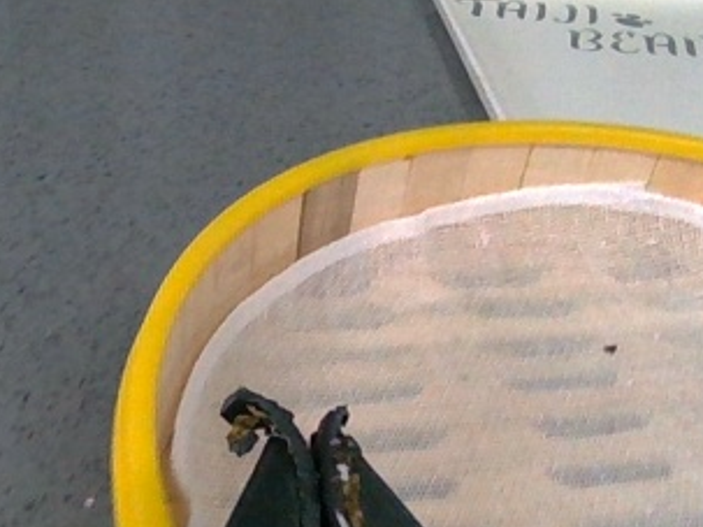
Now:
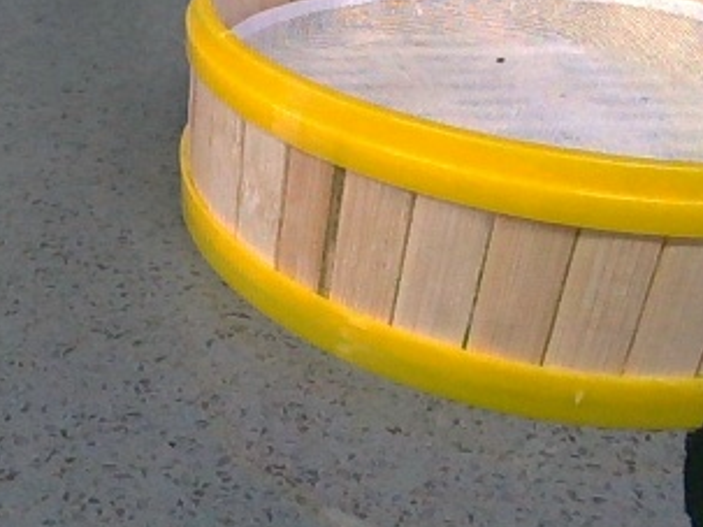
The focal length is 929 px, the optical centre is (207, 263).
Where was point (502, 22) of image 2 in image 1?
[605, 256]
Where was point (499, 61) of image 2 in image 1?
[610, 351]
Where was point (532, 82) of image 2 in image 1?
[666, 407]
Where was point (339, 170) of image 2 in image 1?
out of view
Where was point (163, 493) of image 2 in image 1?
out of view
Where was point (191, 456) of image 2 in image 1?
out of view
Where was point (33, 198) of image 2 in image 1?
out of view
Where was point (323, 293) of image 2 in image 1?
out of view
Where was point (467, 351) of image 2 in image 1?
out of view
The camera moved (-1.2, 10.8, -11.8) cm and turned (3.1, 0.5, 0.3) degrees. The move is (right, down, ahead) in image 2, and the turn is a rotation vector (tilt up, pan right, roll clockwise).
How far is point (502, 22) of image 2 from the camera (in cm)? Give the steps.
Same point in image 1: (605, 256)
Lens distortion: small
Corrected for the turn = (605, 256) rotated by (-3.1, -0.5, -0.3) degrees = (596, 304)
Disparity in y = 304 - 22 = 282 px
Pixels from centre = 304 - 263 = 41 px
Depth = (focal length * move down - pixels from centre * move ahead) / disparity = (929 * 10.8 - 41 * (-11.8)) / 282 = (10033.2 - (-483.8)) / 282 = 10517 / 282 = 37.3 cm
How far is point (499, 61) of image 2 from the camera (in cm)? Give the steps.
Same point in image 1: (610, 351)
Lens distortion: small
Corrected for the turn = (610, 351) rotated by (-3.1, -0.5, -0.3) degrees = (604, 399)
Disparity in y = 399 - 61 = 338 px
Pixels from centre = 399 - 263 = 136 px
Depth = (focal length * move down - pixels from centre * move ahead) / disparity = (929 * 10.8 - 136 * (-11.8)) / 338 = (10033.2 - (-1604.8)) / 338 = 11638 / 338 = 34.4 cm
